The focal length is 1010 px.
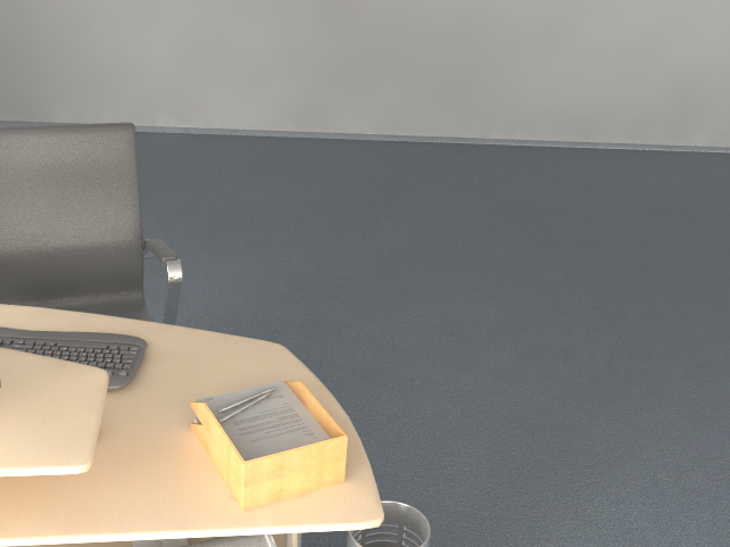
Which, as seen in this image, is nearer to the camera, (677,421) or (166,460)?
(166,460)

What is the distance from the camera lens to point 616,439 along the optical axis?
3.62 metres

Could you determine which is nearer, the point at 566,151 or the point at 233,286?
the point at 233,286

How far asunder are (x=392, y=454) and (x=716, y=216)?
310cm

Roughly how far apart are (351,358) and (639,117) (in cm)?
353

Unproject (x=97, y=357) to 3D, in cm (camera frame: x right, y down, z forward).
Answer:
(-63, 20, 247)

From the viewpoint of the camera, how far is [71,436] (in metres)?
1.96

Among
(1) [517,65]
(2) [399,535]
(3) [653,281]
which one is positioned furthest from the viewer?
(1) [517,65]

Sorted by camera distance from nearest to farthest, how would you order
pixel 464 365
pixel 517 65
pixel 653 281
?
pixel 464 365 → pixel 653 281 → pixel 517 65

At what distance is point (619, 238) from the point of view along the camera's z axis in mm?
5303

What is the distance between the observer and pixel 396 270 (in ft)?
15.6

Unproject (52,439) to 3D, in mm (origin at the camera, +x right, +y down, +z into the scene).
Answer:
(-582, 309, 1951)

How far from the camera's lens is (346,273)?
4.69m

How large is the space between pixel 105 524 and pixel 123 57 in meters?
4.57

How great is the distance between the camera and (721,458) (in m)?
3.55

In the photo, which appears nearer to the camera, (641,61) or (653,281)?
(653,281)

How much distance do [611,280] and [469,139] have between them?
6.66ft

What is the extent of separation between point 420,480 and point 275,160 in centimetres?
305

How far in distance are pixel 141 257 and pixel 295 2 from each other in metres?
3.27

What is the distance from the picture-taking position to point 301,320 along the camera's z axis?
427cm

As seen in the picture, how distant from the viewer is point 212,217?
5169mm

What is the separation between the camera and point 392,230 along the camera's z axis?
5.18 m

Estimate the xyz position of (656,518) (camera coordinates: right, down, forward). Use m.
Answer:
(0.94, 0.79, 3.23)
